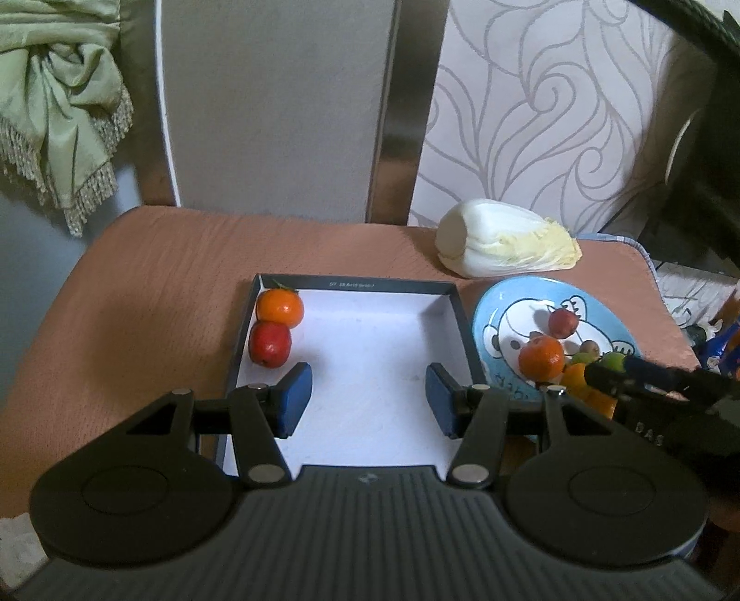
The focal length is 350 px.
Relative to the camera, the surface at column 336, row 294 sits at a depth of 286 mm.
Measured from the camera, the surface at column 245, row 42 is 290 mm away.
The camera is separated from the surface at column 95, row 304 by 267 mm.
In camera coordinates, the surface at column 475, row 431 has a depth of 76 mm.
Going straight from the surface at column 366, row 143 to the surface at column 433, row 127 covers 108 mm.
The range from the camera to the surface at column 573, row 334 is 311 mm.
